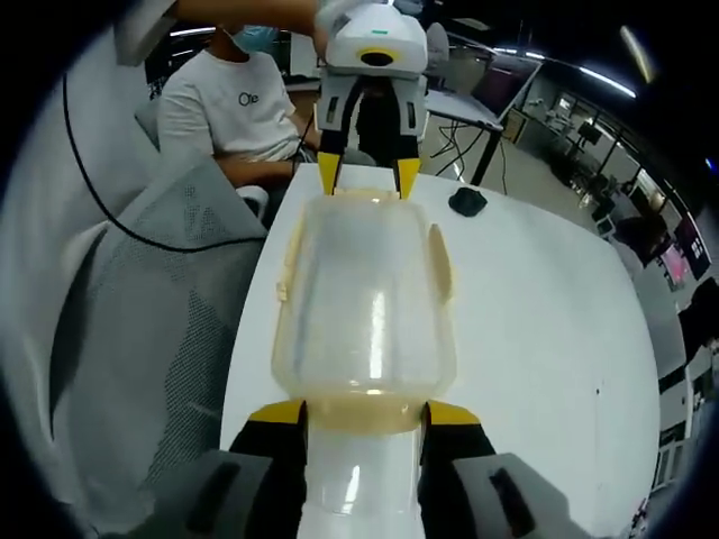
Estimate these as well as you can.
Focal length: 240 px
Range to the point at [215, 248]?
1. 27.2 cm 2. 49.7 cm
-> 1
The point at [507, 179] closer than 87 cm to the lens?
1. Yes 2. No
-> 2
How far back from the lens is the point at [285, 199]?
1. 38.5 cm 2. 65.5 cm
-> 1
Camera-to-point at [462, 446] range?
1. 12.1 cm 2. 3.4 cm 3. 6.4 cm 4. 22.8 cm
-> 3
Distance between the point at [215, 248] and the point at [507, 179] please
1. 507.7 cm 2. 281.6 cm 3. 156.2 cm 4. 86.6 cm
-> 2
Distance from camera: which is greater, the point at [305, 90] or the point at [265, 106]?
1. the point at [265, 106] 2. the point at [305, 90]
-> 2
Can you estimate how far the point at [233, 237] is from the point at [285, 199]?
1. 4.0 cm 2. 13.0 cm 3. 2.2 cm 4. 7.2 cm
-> 2
